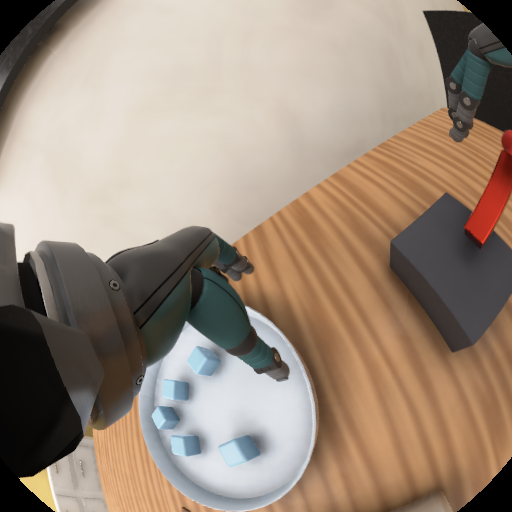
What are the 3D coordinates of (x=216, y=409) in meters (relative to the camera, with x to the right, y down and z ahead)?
(-0.050, 0.193, 0.191)

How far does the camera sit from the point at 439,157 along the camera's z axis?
196 millimetres

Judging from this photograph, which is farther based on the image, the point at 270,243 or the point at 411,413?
the point at 270,243

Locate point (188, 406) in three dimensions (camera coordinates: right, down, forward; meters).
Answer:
(-0.096, 0.214, 0.210)

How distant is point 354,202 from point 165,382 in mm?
378

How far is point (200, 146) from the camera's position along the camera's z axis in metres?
0.618

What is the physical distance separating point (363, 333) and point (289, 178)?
2.508ft

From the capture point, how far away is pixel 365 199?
0.248 m

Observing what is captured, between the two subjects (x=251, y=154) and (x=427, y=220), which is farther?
(x=251, y=154)

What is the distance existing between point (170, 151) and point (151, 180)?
0.445ft

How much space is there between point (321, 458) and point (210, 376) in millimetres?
173

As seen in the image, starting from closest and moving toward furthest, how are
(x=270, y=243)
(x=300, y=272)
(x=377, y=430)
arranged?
1. (x=377, y=430)
2. (x=300, y=272)
3. (x=270, y=243)

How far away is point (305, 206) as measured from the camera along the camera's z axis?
1.010 feet

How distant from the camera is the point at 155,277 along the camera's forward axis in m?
0.064

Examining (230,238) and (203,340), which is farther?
(230,238)

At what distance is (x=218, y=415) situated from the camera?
184 mm

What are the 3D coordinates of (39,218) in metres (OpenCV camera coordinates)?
(-1.027, -0.178, 0.505)

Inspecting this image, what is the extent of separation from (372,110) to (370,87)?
4.73 inches

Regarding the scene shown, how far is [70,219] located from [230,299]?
0.978m

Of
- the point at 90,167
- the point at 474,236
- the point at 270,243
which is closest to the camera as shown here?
the point at 474,236

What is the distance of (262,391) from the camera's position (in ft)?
0.592

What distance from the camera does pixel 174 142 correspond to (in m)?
0.578

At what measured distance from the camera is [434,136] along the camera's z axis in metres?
0.217
